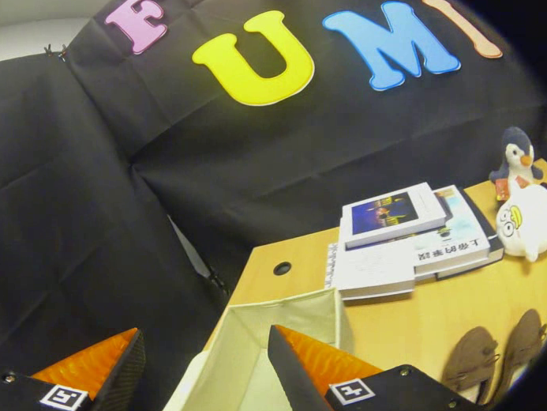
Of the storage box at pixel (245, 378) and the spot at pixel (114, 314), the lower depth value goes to the storage box at pixel (245, 378).
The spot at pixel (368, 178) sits 77.2 cm from the camera.
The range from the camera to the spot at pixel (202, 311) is 99.2 cm.
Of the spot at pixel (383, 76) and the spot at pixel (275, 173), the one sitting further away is the spot at pixel (275, 173).
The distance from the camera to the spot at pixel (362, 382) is 7.0 cm.
